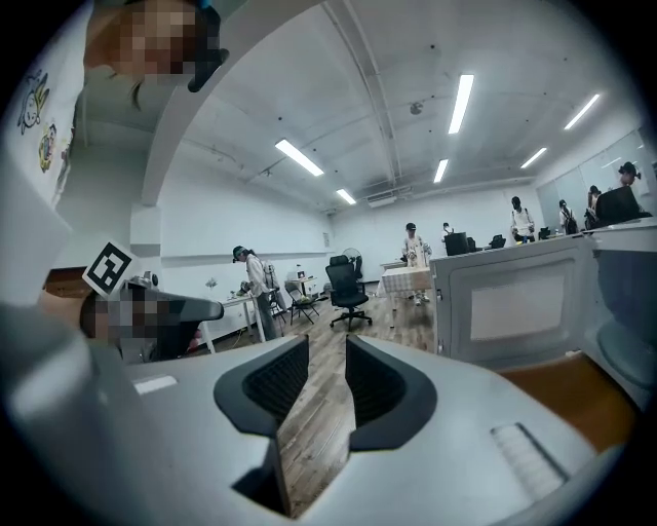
point (302, 211) distance from lens:
4.47 m.
camera-to-point (207, 257) distance:
2.17 m.
camera depth of point (373, 278):
5.02 m.
d(point (305, 245), point (308, 212)):
1.12 m.
